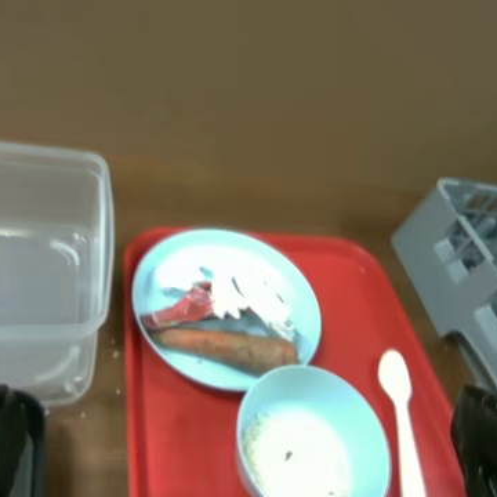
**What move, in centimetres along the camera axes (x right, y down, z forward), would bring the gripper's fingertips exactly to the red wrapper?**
(-4.0, 2.1, 31.1)

